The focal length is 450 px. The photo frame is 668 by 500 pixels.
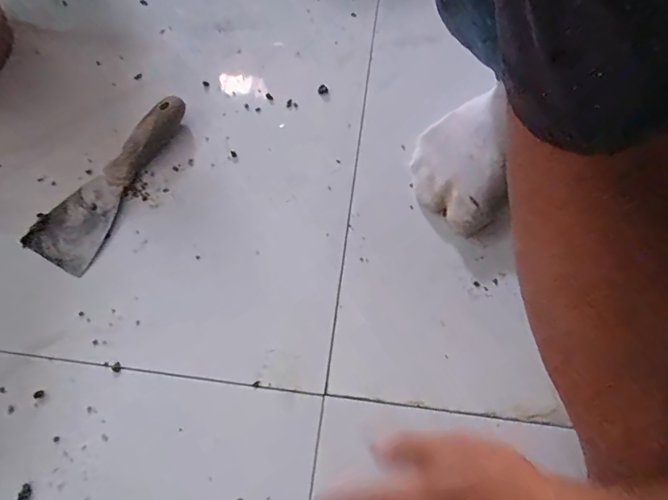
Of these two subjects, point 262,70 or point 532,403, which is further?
point 262,70

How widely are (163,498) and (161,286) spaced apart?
170mm

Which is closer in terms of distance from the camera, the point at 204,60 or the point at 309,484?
the point at 309,484

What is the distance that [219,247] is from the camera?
421 millimetres

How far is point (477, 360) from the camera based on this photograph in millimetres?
372

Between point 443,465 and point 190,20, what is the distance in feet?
1.836

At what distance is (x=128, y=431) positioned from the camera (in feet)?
1.173

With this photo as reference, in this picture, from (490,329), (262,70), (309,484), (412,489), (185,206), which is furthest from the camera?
(262,70)

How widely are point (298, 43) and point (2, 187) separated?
350 mm

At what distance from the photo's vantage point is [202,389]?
369 mm

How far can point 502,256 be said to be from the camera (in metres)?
0.407

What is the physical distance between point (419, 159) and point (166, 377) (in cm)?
30.3

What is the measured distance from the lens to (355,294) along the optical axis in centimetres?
39.9

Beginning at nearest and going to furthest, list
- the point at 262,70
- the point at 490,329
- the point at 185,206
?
the point at 490,329
the point at 185,206
the point at 262,70

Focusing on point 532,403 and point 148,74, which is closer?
point 532,403

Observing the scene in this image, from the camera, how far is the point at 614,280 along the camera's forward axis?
0.248 m

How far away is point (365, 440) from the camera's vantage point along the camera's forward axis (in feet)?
1.149

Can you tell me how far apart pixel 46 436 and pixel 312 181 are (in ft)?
1.030

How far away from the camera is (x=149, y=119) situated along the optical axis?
45.4 cm

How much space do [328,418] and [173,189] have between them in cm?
26.5

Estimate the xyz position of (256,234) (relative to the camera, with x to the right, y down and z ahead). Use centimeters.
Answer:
(-7.3, -1.5, 42.6)

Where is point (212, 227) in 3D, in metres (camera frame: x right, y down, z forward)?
(-0.116, -0.022, 0.432)

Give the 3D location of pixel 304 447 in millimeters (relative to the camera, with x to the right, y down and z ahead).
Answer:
(-23, 154, 350)
